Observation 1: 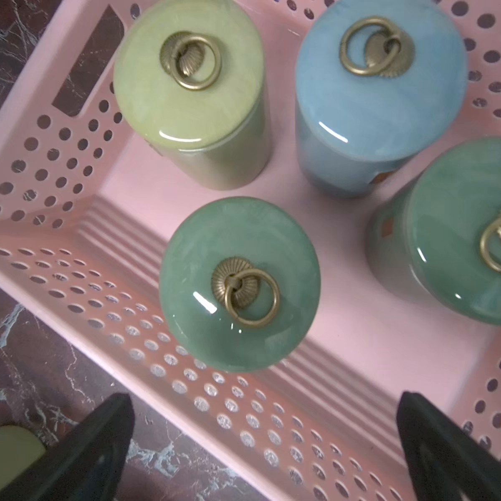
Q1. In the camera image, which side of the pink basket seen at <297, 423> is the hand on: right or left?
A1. Left

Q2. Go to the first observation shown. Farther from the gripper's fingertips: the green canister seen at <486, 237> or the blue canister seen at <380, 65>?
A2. The blue canister

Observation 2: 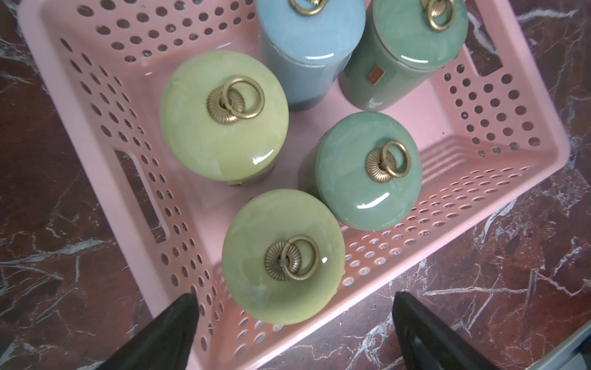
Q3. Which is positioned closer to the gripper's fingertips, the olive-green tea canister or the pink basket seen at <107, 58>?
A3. The olive-green tea canister

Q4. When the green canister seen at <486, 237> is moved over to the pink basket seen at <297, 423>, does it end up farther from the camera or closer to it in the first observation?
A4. Farther

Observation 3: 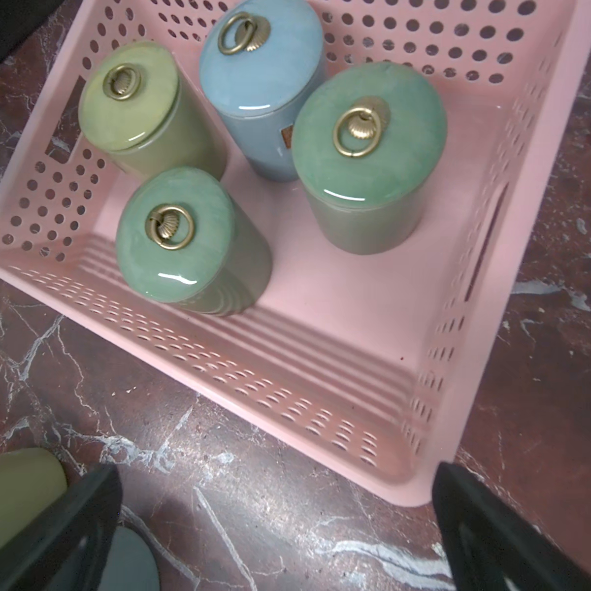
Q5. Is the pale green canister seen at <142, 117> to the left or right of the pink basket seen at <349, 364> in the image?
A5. Left

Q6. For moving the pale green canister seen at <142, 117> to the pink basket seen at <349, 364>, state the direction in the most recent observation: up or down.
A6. Down

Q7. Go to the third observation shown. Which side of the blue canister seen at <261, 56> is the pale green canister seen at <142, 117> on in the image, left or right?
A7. Left

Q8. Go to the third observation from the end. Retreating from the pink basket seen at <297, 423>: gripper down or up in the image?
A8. Up

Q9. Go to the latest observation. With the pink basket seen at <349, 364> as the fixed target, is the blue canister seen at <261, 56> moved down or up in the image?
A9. Down

